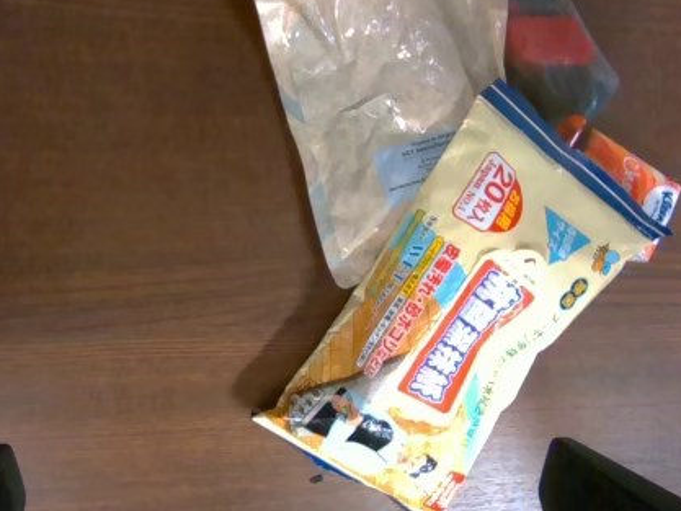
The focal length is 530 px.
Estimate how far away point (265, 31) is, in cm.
28.2
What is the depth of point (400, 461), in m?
0.29
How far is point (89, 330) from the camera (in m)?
0.29
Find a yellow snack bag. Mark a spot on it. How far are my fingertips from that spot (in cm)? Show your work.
Where the fingertips would meet: at (281, 470), depth ≈ 9.5 cm
Yellow snack bag: at (521, 232), depth ≈ 27.6 cm
Ahead = object depth - fingertip depth = 27.6 - 9.5 = 18.1 cm
Right of the fingertips ≈ 12.4 cm
Down from the fingertips ≈ -6.0 cm
Distance = √(ahead² + right² + down²) = √(18.1² + 12.4² + (-6.0)²) = 22.7 cm
